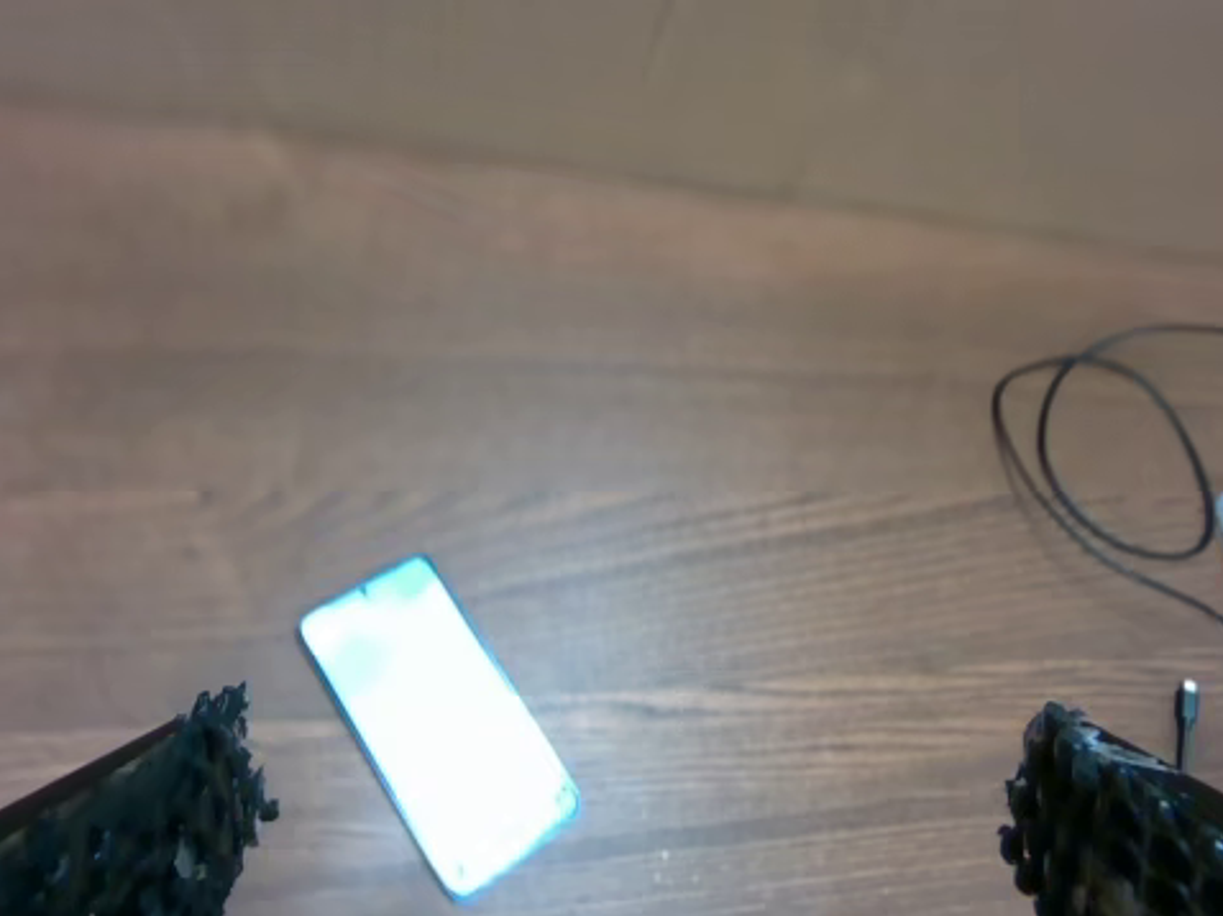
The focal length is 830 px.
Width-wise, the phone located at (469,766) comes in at three inches.
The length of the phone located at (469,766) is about six inches.
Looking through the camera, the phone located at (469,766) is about sixteen inches away.
